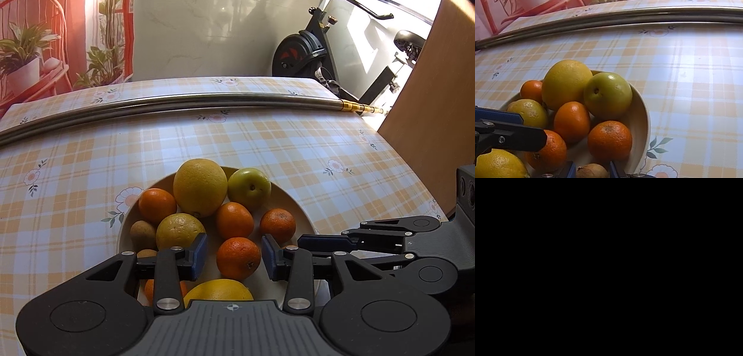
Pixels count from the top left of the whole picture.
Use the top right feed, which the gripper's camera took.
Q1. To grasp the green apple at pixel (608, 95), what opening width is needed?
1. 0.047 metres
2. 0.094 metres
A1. 1.

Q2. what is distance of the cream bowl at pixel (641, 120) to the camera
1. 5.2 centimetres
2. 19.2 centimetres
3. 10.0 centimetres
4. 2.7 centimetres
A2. 2.

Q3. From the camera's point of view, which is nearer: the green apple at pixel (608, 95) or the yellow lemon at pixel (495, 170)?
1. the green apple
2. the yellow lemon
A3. 2.

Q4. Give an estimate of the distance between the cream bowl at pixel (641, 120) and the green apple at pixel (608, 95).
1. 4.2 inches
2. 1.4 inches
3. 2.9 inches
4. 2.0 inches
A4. 2.

